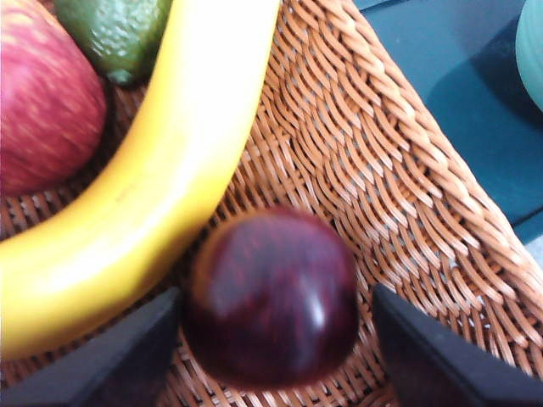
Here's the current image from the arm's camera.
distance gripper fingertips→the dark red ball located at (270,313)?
15 millimeters
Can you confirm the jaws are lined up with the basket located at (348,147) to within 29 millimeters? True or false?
false
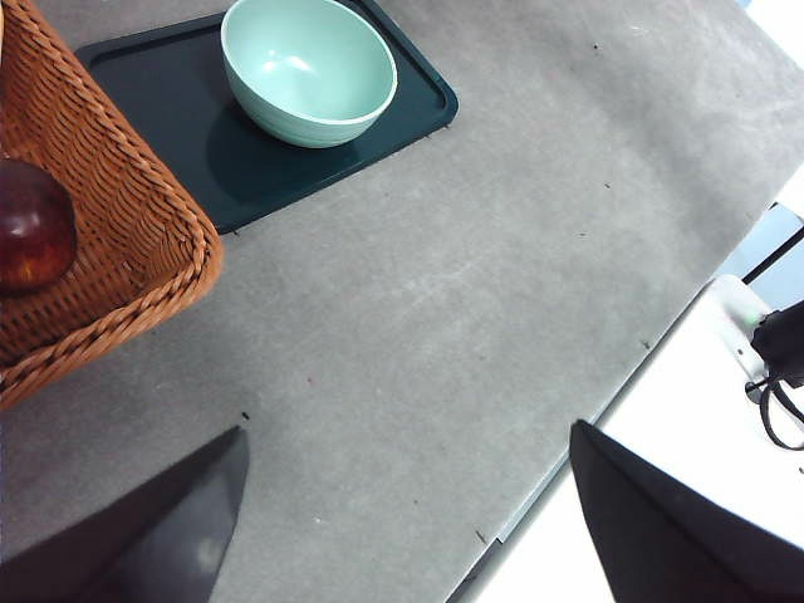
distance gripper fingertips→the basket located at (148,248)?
252 millimeters
